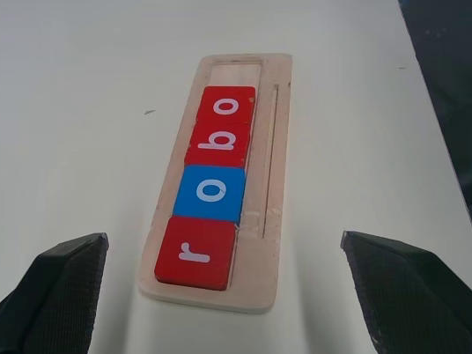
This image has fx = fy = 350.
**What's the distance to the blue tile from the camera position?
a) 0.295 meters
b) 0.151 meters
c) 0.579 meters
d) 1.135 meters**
b)

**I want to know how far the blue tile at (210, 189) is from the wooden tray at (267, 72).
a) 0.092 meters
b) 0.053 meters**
a)

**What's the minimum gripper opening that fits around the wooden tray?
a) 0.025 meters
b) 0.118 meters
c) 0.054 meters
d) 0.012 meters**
c)

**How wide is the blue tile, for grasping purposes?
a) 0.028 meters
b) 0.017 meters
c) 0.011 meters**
a)

